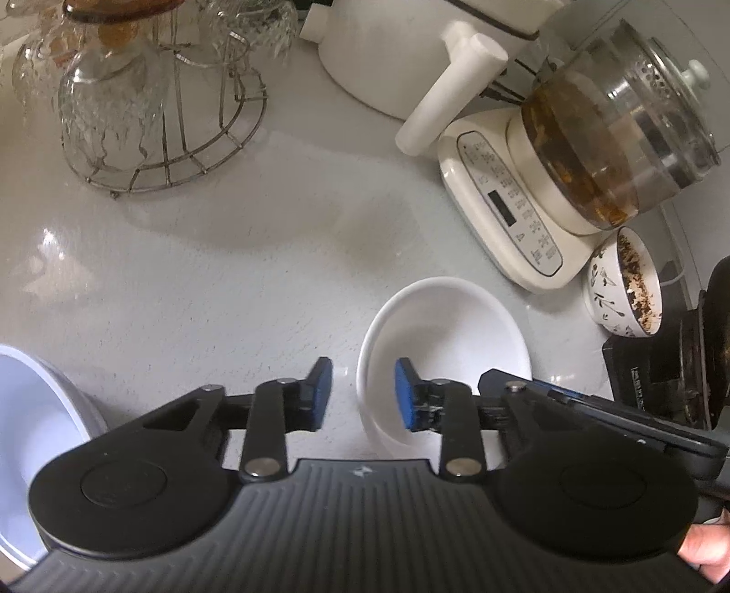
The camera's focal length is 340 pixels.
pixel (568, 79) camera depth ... 8.0 inches.
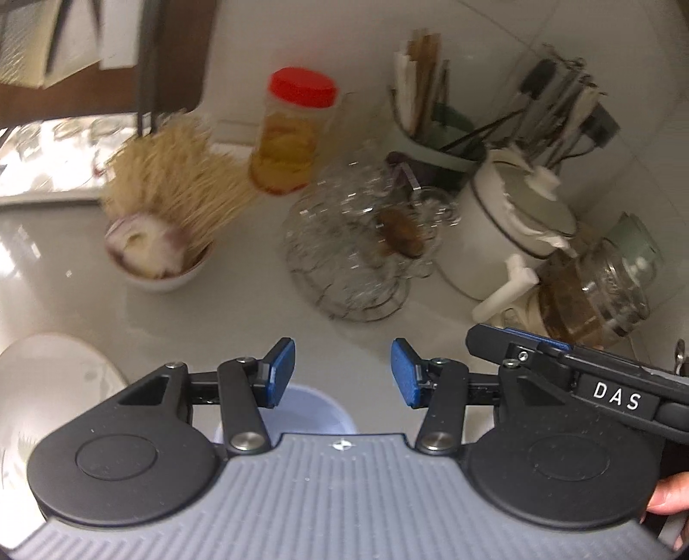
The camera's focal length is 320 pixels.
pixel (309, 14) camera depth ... 12.9 inches.
